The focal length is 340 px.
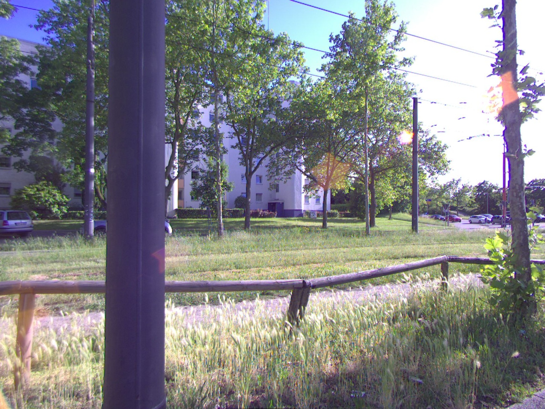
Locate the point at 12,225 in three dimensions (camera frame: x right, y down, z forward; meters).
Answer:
(-13.59, 1.08, 17.40)

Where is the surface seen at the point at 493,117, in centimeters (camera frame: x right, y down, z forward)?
(302, -114, 464)

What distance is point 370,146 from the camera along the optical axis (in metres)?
33.7

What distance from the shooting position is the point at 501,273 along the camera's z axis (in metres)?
4.40

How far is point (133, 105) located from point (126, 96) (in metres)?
0.05

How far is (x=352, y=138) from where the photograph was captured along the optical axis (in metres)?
30.6

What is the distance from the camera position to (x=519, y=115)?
4.46m

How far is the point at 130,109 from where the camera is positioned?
5.91 ft

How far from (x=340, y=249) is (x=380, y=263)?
264cm

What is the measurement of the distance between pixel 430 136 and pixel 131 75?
34778mm

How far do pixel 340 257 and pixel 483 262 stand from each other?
16.4ft

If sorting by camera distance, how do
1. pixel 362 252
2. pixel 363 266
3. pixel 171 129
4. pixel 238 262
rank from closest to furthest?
pixel 363 266 < pixel 238 262 < pixel 362 252 < pixel 171 129

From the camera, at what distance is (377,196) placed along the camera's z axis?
4288 cm

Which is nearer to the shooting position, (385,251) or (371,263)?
(371,263)

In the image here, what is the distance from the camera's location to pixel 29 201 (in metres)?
32.0

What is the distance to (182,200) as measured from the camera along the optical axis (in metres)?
45.8

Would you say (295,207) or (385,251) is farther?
(295,207)

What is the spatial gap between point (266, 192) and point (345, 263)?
45.7m

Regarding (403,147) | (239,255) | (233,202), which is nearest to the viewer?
(239,255)

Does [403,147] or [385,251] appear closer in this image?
[385,251]

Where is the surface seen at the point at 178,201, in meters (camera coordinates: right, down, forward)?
(-12.76, -0.42, 45.45)

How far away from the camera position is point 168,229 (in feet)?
46.1

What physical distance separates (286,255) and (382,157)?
2767 cm
